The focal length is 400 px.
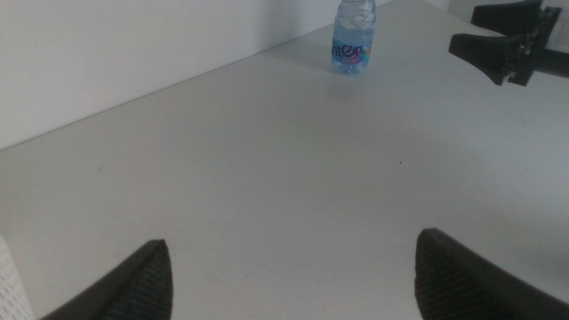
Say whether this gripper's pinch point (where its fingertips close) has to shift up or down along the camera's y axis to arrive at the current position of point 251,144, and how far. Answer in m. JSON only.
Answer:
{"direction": "up", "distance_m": 0.054}

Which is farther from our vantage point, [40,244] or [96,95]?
[96,95]

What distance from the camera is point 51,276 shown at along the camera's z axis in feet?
1.473

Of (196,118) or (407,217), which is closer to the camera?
(407,217)

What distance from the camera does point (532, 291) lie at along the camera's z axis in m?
0.082

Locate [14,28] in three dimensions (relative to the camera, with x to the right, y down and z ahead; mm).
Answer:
(-331, -163, 486)

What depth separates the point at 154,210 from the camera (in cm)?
50.6

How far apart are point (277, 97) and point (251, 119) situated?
2.57 inches

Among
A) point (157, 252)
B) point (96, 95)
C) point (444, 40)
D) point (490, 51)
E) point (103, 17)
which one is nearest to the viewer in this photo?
point (157, 252)

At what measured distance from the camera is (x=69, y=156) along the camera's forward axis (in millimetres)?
571

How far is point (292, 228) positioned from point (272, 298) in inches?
3.47

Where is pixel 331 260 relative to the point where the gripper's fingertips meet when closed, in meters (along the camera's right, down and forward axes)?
(0.044, 0.082, 0.333)

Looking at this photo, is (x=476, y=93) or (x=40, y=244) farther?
(x=476, y=93)

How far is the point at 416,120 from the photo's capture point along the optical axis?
0.603 m

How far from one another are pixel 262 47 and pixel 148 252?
66.2cm

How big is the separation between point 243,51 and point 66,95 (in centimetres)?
28.7

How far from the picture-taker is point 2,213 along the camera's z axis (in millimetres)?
507

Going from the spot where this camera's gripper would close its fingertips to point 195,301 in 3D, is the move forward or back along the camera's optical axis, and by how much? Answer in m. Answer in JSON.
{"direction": "forward", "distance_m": 0.306}

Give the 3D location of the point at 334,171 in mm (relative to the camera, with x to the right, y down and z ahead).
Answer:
(62, 12, 541)

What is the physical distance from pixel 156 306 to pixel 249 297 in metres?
0.340

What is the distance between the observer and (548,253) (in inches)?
17.75

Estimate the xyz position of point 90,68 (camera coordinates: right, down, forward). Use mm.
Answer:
(-281, -133, 574)

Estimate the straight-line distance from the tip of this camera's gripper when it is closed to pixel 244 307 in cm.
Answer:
32.8

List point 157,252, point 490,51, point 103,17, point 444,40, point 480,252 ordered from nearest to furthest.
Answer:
point 157,252 < point 490,51 < point 480,252 < point 103,17 < point 444,40

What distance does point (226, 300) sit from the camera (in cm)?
42.4

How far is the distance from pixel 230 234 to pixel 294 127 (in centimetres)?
19.8

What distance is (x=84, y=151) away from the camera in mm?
576
